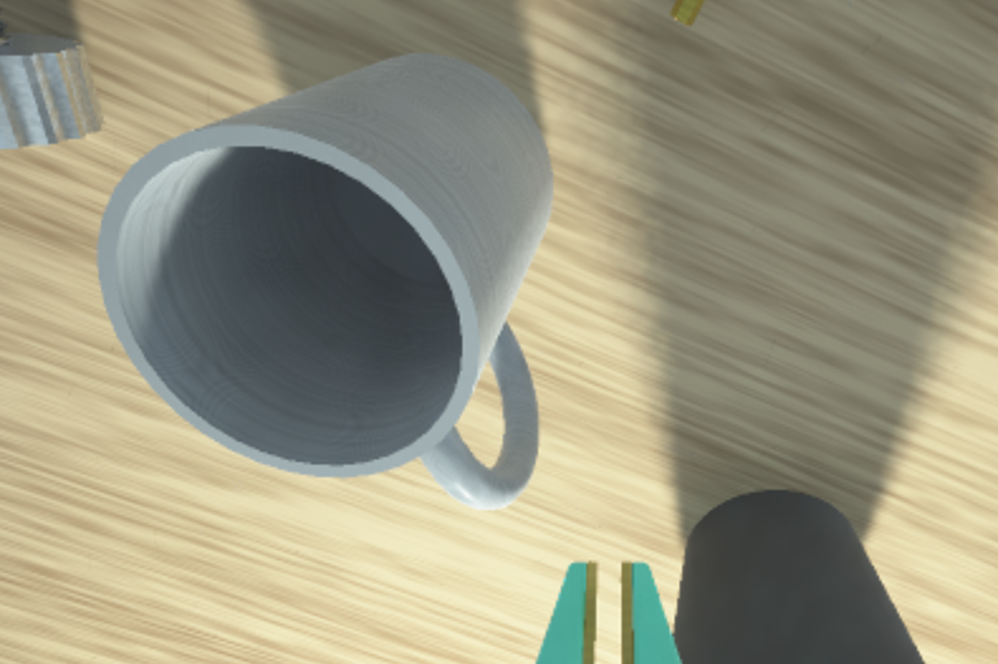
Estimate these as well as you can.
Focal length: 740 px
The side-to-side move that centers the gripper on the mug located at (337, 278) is 7.3 centimetres left.
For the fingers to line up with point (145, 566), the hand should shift 19.0 centimetres left.
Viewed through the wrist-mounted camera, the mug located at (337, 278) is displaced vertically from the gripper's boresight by 2.2 centimetres up.
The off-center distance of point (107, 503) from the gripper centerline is 19.4 centimetres left.
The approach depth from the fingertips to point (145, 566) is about 12.1 centimetres.
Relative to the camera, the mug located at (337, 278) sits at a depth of 19.7 centimetres.
